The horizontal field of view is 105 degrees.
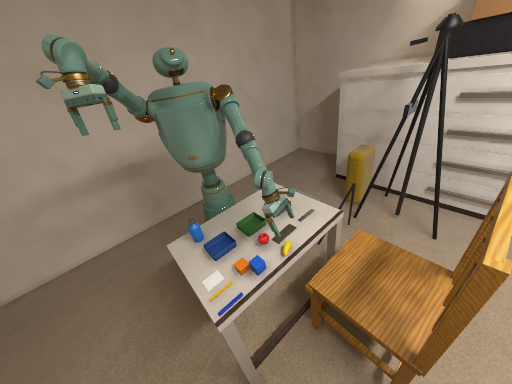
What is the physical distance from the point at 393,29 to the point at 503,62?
1217 millimetres

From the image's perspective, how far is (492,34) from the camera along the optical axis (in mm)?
1357

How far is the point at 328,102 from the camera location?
9.974 feet

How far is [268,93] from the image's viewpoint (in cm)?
301.7

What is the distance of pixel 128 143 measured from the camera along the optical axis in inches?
81.99

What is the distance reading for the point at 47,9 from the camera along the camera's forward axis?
1487 millimetres

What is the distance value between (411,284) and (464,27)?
6.127ft

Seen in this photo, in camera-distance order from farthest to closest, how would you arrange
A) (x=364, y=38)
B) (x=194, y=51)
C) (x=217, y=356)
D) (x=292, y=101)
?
(x=292, y=101)
(x=364, y=38)
(x=194, y=51)
(x=217, y=356)

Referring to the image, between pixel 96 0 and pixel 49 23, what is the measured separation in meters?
0.41

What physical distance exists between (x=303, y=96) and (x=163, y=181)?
2.60 meters

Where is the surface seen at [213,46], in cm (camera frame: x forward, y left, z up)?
(230.7, 49.6, 169.9)

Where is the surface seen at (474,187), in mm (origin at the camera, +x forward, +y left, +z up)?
(1708, -1889, 39)

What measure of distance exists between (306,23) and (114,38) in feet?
7.93

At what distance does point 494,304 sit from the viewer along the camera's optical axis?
1232 mm

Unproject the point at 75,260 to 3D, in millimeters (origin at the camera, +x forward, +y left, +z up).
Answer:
(2116, 1934, -734)

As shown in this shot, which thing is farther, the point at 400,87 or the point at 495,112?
the point at 400,87

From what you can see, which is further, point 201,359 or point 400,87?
point 400,87

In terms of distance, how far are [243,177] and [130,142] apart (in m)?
1.63

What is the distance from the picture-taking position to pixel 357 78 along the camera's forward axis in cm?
201.3

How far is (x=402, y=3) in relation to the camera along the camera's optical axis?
1985mm

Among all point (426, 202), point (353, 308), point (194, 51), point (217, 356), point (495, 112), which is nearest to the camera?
point (353, 308)

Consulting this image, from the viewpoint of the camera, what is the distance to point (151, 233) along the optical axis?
7.895ft
